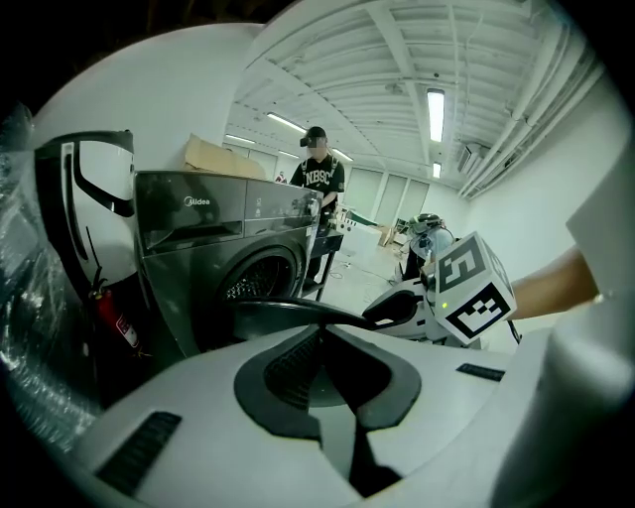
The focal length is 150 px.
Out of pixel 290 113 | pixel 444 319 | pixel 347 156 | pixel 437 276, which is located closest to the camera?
pixel 444 319

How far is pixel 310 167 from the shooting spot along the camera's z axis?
1.269 meters

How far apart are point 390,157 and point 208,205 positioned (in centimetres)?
510.6

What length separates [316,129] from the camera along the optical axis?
1.036m

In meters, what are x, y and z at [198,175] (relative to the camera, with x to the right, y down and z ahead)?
(-0.198, -0.128, 0.193)

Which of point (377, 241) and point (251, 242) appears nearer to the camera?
point (251, 242)

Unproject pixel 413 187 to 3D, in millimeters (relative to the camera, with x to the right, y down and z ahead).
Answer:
(3239, -2219, 4372)

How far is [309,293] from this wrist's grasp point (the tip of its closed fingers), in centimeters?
117.6

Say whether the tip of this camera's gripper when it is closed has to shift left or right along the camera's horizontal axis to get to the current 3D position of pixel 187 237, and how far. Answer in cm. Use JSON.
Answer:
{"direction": "left", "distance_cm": 24.0}

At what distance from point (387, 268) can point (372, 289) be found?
1.077m

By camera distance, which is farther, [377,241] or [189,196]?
[377,241]

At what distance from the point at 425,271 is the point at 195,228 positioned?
14.38 inches

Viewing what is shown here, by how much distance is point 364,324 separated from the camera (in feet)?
0.664

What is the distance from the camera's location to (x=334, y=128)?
3161 millimetres

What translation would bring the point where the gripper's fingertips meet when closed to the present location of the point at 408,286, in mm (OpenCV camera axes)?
(125, -3, 89)

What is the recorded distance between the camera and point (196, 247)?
0.236 metres

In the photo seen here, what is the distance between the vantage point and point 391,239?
179.83 inches

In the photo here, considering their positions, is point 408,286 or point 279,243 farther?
point 279,243

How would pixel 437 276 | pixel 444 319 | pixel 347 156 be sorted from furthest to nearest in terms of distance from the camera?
pixel 347 156 → pixel 437 276 → pixel 444 319

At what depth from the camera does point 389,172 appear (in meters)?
4.622

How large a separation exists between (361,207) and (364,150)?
6.390 feet

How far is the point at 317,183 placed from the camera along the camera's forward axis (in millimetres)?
1277

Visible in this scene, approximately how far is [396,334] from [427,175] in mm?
5559

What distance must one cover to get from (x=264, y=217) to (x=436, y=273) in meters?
0.353

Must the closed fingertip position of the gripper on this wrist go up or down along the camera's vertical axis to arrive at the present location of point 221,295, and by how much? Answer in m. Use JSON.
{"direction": "down", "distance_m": 0.054}

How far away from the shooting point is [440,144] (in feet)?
6.856

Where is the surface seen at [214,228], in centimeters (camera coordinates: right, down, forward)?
(-20.0, -4.5, 25.5)
